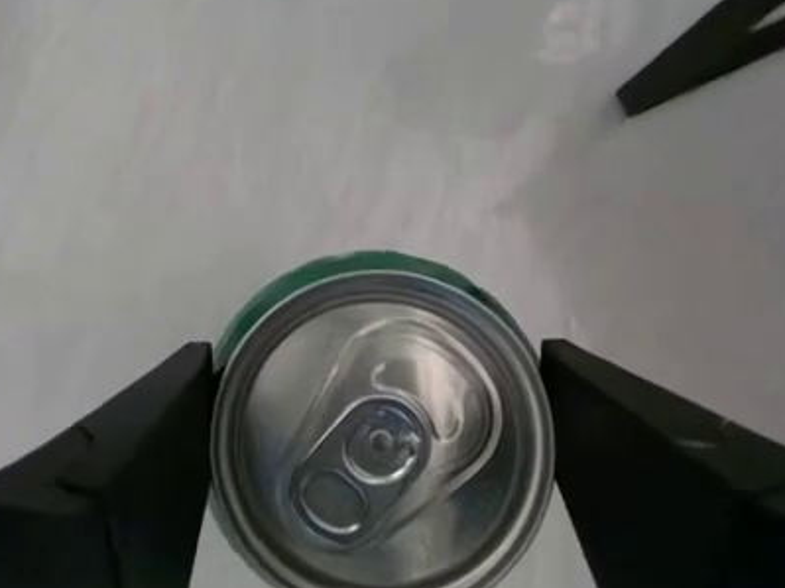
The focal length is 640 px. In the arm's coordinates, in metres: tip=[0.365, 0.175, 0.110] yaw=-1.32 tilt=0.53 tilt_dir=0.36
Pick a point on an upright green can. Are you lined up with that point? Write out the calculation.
Upright green can: at (384, 441)
Where the gripper would land: (378, 385)
Gap right in the image ≈ 0.001 m
Gap up in the image ≈ -0.008 m
Image right, in the arm's axes = (cos(yaw), sin(yaw)) = (cos(-1.32), sin(-1.32)) = (0.248, -0.969)
Image up, in the arm's axes = (-sin(yaw), cos(yaw)) = (0.969, 0.248)
Move = gap right × image right + gap up × image up = 0.001 × (0.248, -0.969) + (-0.008) × (0.969, 0.248) = (-0.008, -0.003) m
Goal = tip + move = (0.365, 0.175) + (-0.008, -0.003) = (0.357, 0.172) m
Distance to move = √((-0.008)² + (-0.003)²) = 0.009 m
Lined up (within 0.02 m)? 0.009 < 0.02, so yes
